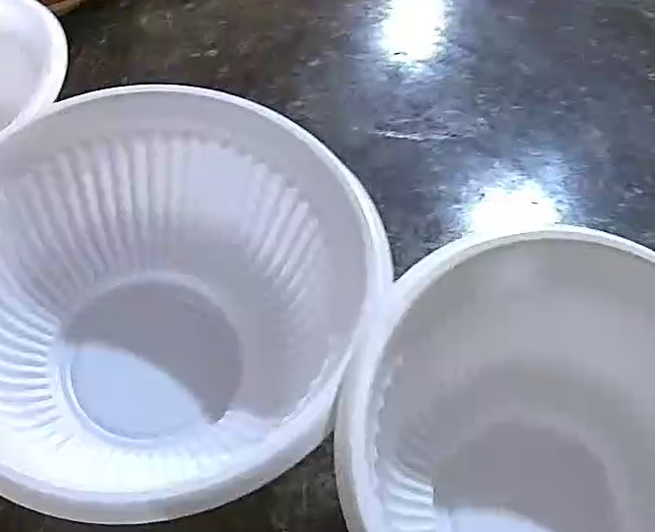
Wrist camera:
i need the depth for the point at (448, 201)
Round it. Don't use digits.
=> Eleven inches
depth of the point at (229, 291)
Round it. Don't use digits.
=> Nine inches
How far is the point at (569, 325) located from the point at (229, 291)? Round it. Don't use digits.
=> Four inches
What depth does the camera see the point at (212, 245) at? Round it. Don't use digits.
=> Nine inches
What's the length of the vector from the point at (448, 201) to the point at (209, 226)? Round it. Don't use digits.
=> Four inches
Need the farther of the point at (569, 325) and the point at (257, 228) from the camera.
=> The point at (257, 228)
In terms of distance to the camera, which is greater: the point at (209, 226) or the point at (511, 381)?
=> The point at (209, 226)
